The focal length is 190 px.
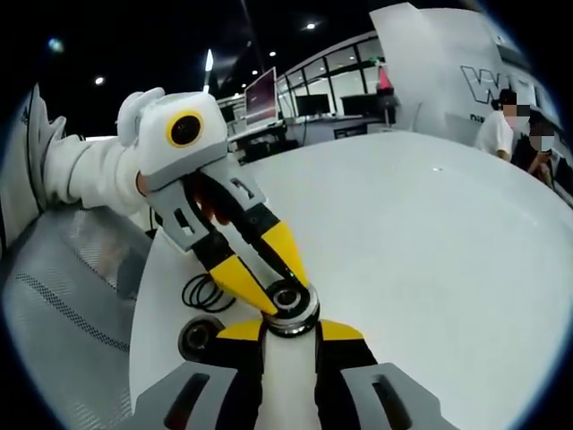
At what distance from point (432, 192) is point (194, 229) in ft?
1.08

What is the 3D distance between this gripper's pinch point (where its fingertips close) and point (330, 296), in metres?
0.03

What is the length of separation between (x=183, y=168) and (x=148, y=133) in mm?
43

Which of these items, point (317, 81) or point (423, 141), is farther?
point (317, 81)

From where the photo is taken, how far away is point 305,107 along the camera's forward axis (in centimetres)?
224.1

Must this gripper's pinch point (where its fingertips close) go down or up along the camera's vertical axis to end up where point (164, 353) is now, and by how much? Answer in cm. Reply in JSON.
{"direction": "down", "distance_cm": 4.8}

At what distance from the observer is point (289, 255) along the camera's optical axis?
128 mm

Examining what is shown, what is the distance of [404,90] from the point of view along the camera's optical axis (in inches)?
56.00

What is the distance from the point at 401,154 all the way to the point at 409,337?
19.44 inches

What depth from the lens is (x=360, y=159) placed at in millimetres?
425

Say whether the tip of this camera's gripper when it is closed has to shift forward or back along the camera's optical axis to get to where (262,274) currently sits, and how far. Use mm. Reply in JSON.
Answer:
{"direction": "forward", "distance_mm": 50}

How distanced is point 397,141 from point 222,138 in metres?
0.71

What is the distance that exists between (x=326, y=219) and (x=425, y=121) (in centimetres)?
219.2

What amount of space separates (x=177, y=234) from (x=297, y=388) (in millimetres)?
129

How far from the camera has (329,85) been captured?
3086 millimetres

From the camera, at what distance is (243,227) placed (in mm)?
137

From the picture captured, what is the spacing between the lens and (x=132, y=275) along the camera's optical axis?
228mm

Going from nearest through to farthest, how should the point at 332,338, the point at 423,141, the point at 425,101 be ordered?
the point at 332,338 < the point at 423,141 < the point at 425,101

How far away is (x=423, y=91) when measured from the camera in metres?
1.23

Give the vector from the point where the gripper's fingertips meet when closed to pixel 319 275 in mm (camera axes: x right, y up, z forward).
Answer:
(23, 19, 37)

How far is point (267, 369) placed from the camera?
9.9 centimetres

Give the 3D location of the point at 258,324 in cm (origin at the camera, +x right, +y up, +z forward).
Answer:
(-1.8, -5.7, 9.9)

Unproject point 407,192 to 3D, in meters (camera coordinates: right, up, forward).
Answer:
(0.188, 0.055, 0.253)

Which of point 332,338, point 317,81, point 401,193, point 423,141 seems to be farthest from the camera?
point 317,81

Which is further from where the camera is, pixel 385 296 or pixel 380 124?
pixel 380 124

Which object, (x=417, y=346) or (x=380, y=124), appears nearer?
(x=417, y=346)

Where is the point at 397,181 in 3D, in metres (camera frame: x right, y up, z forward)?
(0.192, 0.081, 0.290)
